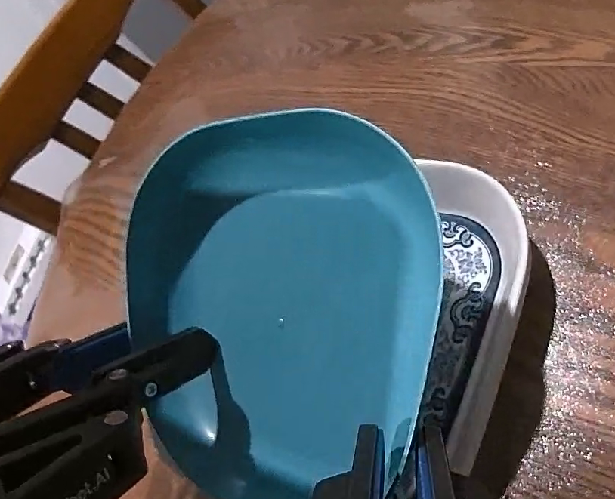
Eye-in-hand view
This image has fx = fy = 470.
<question>How far would I have to move to get from the spot at pixel (168, 93) to the spot at pixel (155, 267) in a straight line in centimetres? Round it. Say it as you would aloud.</question>
<answer>Thirty centimetres</answer>
<question>Can you tell how far the spot at pixel (149, 76) is from the camera in centimetres? Round it. Say it as you would aloud.</question>
<answer>Forty-nine centimetres</answer>
<question>For my depth test, please say which of the spot at pixel (303, 18) and the spot at pixel (282, 175) is the farther object.</question>
<answer>The spot at pixel (303, 18)</answer>
<question>How far away does the spot at pixel (155, 267) sit from the point where this was shot in centimetres? Round it. Say it as you would aloud.</question>
<answer>Seventeen centimetres</answer>
<question>Give the 3D distance separating the spot at pixel (229, 423) and the spot at pixel (303, 18). (in centimetres) Round it. Say it as you would aloud.</question>
<answer>Thirty-two centimetres</answer>
<question>Looking at this photo, what's the depth of the spot at pixel (229, 423) in centimetres? Round it. Say it as you would aloud.</question>
<answer>Fifteen centimetres</answer>
<question>Can you see whether the spot at pixel (474, 63) or the spot at pixel (168, 93) is farther from the camera?</question>
<answer>The spot at pixel (168, 93)</answer>
